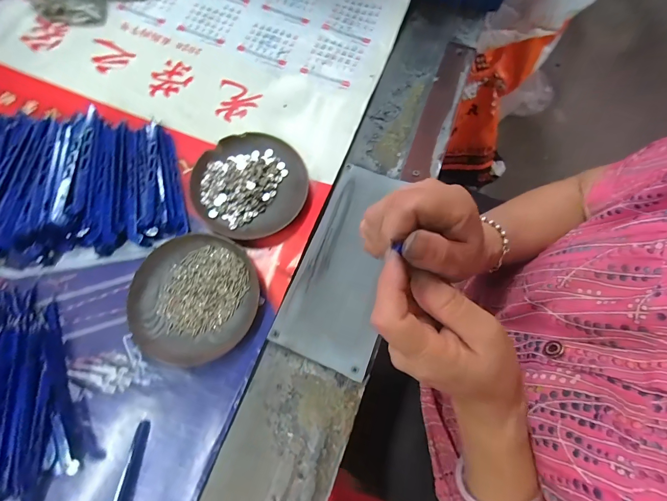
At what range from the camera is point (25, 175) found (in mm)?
311

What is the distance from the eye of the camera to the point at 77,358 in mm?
302

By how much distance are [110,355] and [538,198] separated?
17.40 inches

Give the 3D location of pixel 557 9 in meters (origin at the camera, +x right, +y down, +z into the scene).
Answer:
(0.449, -0.481, 0.665)

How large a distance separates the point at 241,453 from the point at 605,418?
0.268 meters

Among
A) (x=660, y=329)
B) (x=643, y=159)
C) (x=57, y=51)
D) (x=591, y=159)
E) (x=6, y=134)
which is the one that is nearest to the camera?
(x=660, y=329)

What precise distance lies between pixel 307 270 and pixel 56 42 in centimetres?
40.4

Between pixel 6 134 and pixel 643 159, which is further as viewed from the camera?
pixel 6 134

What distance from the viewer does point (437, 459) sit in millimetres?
380

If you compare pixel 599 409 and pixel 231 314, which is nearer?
pixel 599 409

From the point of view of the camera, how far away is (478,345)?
19.5 cm

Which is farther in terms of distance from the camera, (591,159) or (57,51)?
(591,159)

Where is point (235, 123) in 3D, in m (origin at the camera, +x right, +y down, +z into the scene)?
(-0.109, -0.141, 0.370)

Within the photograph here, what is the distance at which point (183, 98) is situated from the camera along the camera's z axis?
0.377 meters

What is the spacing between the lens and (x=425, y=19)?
43.4cm

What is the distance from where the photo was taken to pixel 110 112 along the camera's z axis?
14.57 inches

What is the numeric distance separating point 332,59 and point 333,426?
398mm

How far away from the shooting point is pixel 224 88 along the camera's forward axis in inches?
14.97

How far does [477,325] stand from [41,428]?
0.350 meters

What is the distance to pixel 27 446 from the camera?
268 millimetres

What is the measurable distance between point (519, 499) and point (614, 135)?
1.953 meters

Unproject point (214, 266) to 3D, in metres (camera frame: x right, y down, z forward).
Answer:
(-0.113, 0.015, 0.314)

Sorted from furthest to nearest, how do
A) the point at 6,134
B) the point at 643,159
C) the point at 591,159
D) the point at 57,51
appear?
1. the point at 591,159
2. the point at 57,51
3. the point at 6,134
4. the point at 643,159
